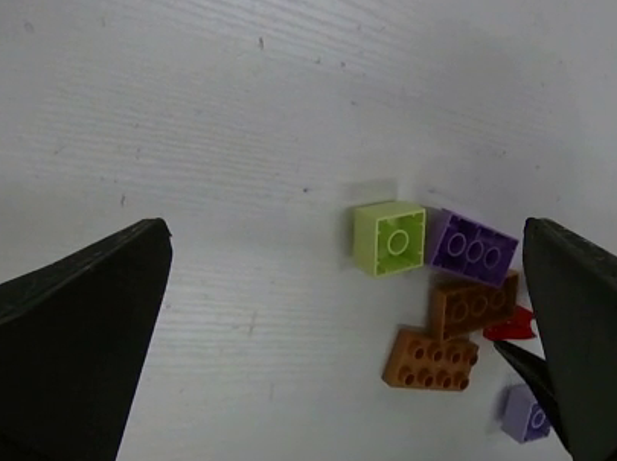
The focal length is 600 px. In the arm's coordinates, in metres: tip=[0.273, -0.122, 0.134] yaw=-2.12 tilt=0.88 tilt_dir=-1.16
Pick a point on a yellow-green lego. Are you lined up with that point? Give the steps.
Yellow-green lego: at (389, 230)
Going straight down, the gripper lands at: (182, 156)
Error right in the picture: about 0.096 m
Error up in the picture: about -0.047 m
Picture right, in the arm's axes = (cos(yaw), sin(yaw)) = (cos(-2.12), sin(-2.12)) = (-0.522, -0.853)
Picture up, in the arm's axes = (-sin(yaw), cos(yaw)) = (0.853, -0.522)
Move = error right * picture right + error up * picture up = 0.096 * (-0.522, -0.853) + (-0.047) * (0.853, -0.522) = (-0.090, -0.057) m
Goal = tip + move = (0.273, -0.122) + (-0.090, -0.057) = (0.183, -0.179) m
Length of the move = sqrt((-0.090)^2 + (-0.057)^2) = 0.107 m
Lined up (within 0.02 m)? 0.107 >= 0.02, so no
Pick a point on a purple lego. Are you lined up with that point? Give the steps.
Purple lego: at (463, 248)
Going straight down, the gripper lands at: (182, 156)
Error right in the picture: about 0.147 m
Error up in the picture: about -0.067 m
Picture right, in the arm's axes = (cos(yaw), sin(yaw)) = (cos(-2.12), sin(-2.12)) = (-0.522, -0.853)
Picture up, in the arm's axes = (-sin(yaw), cos(yaw)) = (0.853, -0.522)
Move = error right * picture right + error up * picture up = 0.147 * (-0.522, -0.853) + (-0.067) * (0.853, -0.522) = (-0.134, -0.090) m
Goal = tip + move = (0.273, -0.122) + (-0.134, -0.090) = (0.139, -0.212) m
Length of the move = sqrt((-0.134)^2 + (-0.090)^2) = 0.161 m
Lined up (within 0.02 m)? 0.161 >= 0.02, so no
